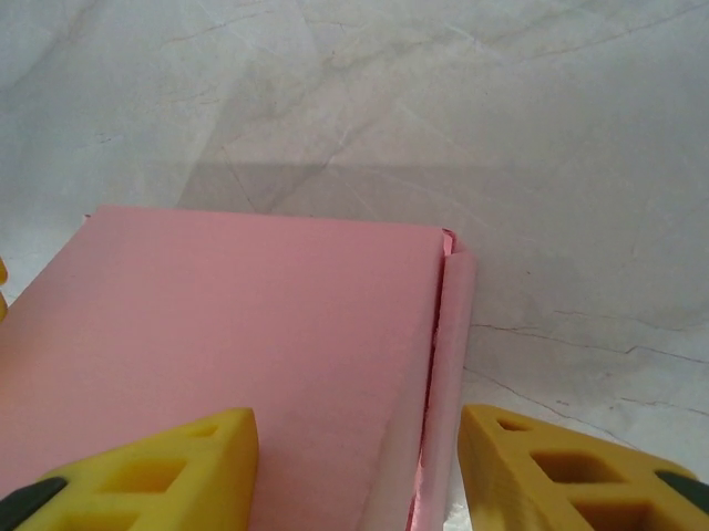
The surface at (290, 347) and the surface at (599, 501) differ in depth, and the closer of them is the surface at (599, 501).
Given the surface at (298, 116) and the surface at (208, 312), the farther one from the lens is the surface at (298, 116).
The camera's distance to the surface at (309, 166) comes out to 19 cm.
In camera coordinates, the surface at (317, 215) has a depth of 18 cm.
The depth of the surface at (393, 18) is 17 cm.
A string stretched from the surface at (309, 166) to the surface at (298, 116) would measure 2 cm.
